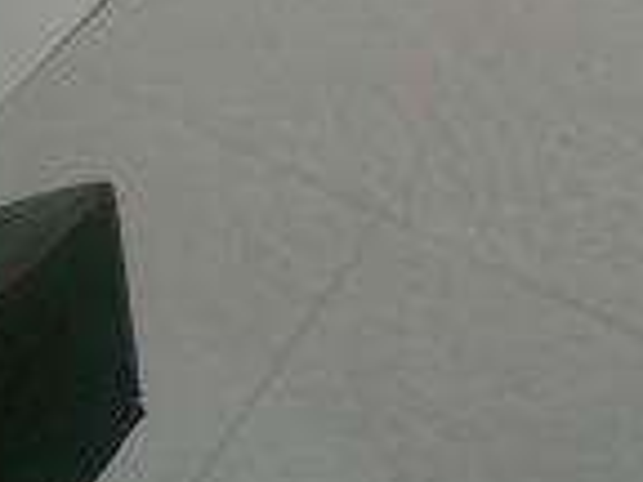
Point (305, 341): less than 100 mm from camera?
No.

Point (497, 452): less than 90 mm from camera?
No.

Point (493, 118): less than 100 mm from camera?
No.

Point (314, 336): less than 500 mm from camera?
Yes.

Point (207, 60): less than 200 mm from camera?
No.

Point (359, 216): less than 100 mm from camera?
No.

